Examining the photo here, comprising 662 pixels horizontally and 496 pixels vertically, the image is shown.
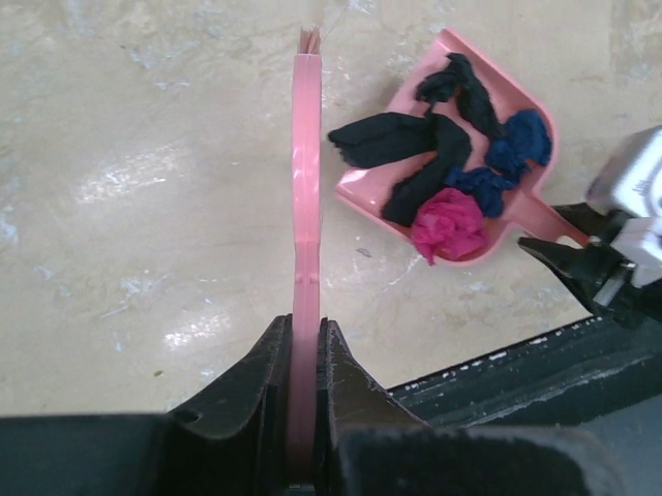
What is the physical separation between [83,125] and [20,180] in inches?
2.68

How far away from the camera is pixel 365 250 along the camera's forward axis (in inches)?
16.14

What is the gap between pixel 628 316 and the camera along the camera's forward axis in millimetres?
267

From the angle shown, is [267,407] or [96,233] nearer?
[267,407]

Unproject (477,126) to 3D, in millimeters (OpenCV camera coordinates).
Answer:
(111, -92, 337)

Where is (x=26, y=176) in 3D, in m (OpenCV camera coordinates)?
(-0.247, -0.058, 0.356)

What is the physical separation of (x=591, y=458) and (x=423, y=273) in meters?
0.397

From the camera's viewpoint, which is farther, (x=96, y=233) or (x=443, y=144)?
(x=96, y=233)

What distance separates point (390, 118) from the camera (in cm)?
31.9

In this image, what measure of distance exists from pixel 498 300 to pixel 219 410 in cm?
41.1

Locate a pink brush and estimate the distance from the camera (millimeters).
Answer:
[306, 176], 149 millimeters

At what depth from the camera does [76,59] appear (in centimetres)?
34.6

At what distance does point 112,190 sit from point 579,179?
427 mm

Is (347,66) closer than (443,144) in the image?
No

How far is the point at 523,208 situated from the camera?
0.336 meters

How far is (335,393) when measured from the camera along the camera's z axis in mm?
84

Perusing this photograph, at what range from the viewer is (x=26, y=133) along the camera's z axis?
0.350 meters

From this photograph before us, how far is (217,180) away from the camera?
0.379 meters
